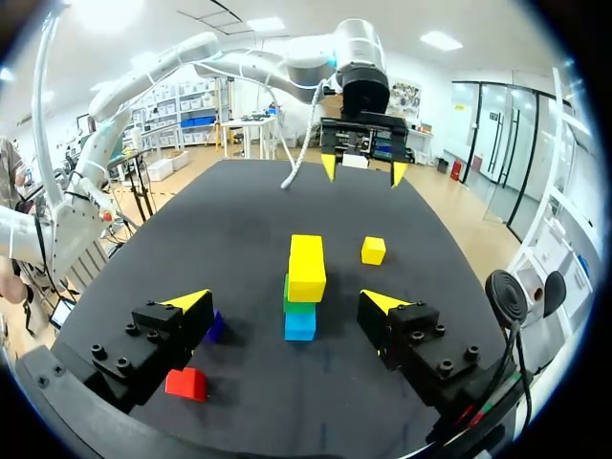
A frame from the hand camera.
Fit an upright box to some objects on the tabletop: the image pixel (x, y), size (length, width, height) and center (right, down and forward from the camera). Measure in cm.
1. blue block: [297, 326], [2.9, 2.0, 2.9], [-0.5, 10.4, 19.4] cm

